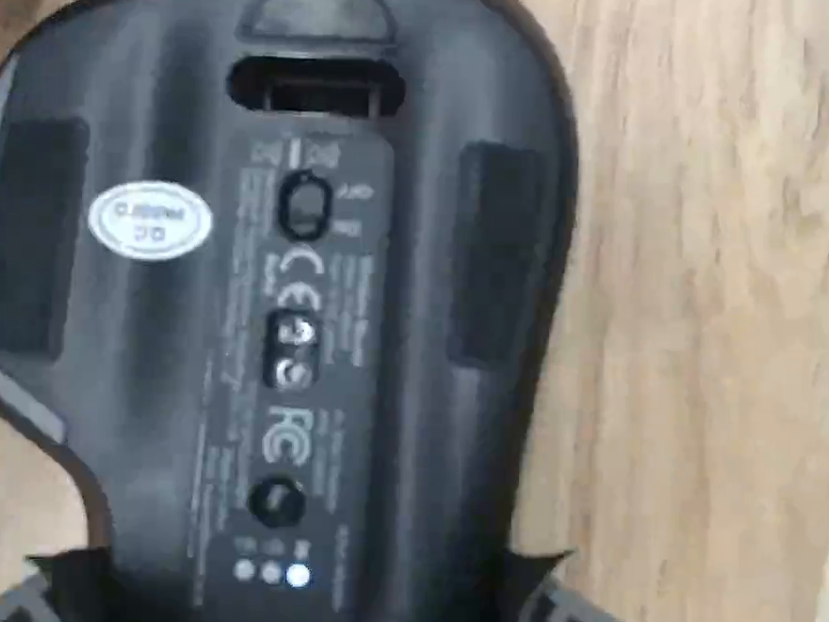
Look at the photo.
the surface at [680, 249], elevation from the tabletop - 0.00 m
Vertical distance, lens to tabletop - 0.18 m
